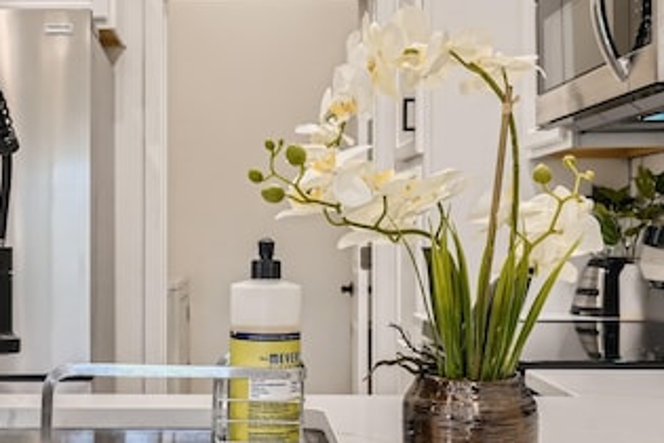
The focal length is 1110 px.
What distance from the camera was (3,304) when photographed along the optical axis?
1227mm

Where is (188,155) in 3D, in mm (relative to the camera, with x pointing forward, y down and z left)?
(5204, -314, 679)

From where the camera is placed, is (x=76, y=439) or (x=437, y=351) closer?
(x=437, y=351)

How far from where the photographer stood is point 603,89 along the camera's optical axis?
224cm

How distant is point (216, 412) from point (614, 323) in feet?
6.32

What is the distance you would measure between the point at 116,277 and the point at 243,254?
1.48 meters

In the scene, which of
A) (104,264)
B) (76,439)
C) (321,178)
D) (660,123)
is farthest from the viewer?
(104,264)

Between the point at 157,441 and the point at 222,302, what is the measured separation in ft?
12.0

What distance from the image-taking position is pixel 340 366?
5190 millimetres

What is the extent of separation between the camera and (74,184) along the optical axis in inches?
120

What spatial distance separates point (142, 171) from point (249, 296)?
2801 mm

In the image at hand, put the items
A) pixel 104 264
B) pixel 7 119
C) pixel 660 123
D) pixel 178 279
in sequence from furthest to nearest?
pixel 178 279
pixel 104 264
pixel 660 123
pixel 7 119

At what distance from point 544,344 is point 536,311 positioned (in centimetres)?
133

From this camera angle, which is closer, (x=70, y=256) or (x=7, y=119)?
(x=7, y=119)

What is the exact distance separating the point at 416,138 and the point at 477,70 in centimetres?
233

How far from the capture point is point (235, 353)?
1.07 m

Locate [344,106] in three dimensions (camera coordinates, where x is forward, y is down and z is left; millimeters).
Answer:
(1013, -105, -11)

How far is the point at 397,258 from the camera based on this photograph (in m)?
3.56

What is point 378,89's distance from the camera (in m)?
1.02

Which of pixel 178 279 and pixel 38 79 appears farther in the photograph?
pixel 178 279

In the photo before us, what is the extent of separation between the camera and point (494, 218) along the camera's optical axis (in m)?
1.05

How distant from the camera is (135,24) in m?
3.78

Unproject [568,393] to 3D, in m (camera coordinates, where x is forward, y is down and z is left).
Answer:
(1.79, 0.27, -0.36)
